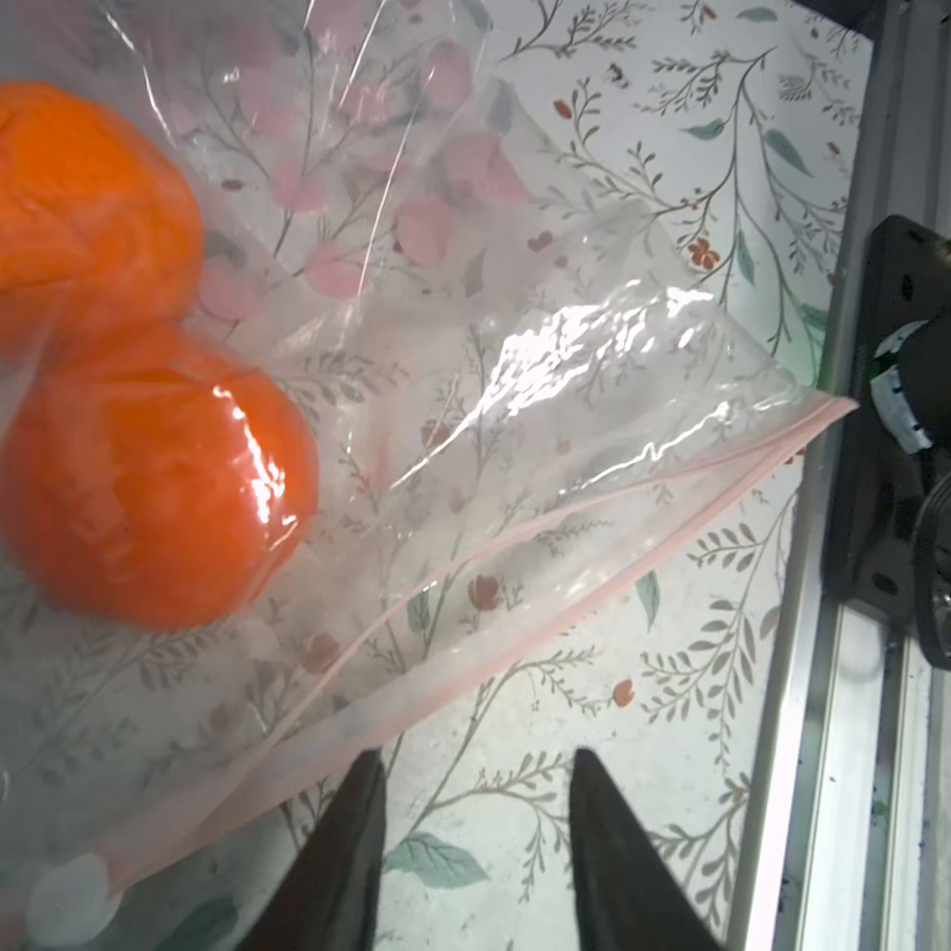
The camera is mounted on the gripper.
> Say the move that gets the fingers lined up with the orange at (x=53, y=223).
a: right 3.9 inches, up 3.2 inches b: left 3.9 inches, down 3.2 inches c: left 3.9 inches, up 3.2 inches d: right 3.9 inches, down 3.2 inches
c
